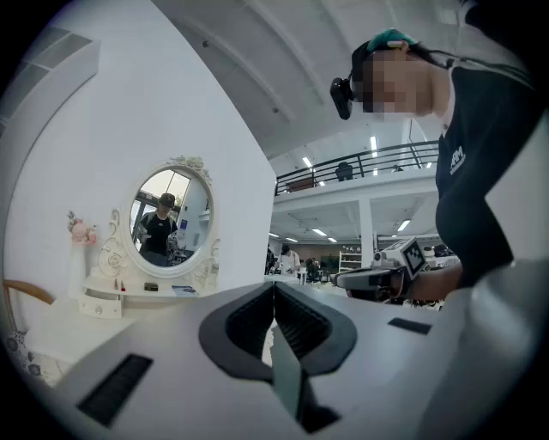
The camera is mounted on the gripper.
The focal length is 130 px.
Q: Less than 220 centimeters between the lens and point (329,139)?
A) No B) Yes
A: A
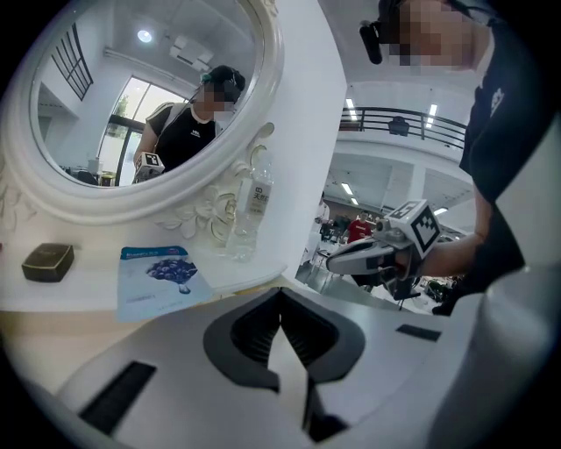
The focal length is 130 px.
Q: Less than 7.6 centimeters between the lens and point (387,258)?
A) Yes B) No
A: B
